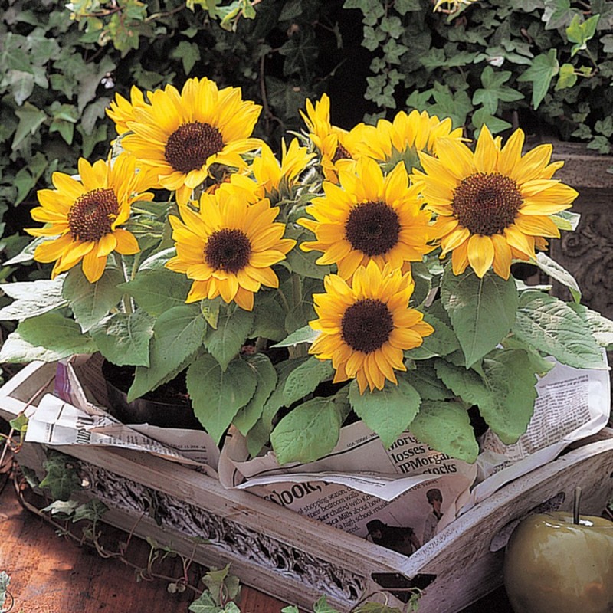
Q1. what is distance of the point at 69,428 to the camera
Answer in a sentence.
A1. It's 1.40 meters away.

Q2. Depth to the point at 456,95, please. Tell me briefly.
A2. Looks like 1.73 meters.

Q3. The point at 508,9 closer than 2.7 meters to the lens?
A3. yes

Q4. i need the depth for the green leaf at pixel 479,309
Tell me briefly.
A4. Close to 1.20 meters.

Q5. Checking: how far is the dark brown flower center at pixel 486,203 from my camera right now? Tell me briefly.
A5. Estimated at 1.18 meters.

Q6. How far off is the sunflower at pixel 492,201 from the green leaf at pixel 479,309? Tell me briefly.
A6. 0.09 meters

Q7. Tell me the distance between the camera and the sunflower at pixel 492,201. Tell me briefly.
A7. About 1.18 meters from the camera.

Q8. Estimate the distance from the camera to the point at 408,231. Answer in a sentence.
A8. I'd estimate 1.21 meters.

